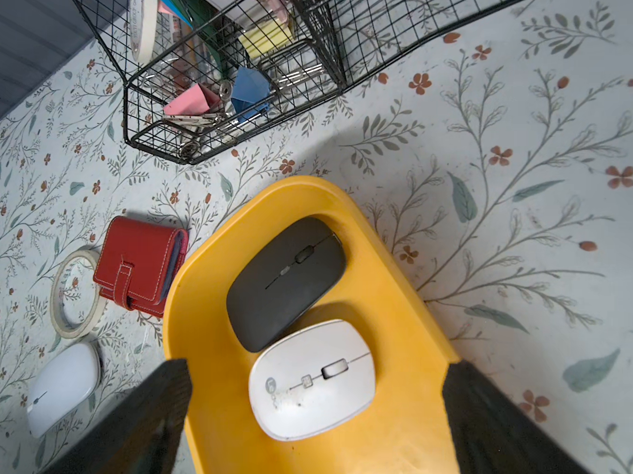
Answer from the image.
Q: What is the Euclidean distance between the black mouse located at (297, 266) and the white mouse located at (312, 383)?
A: Close to 2.8 in.
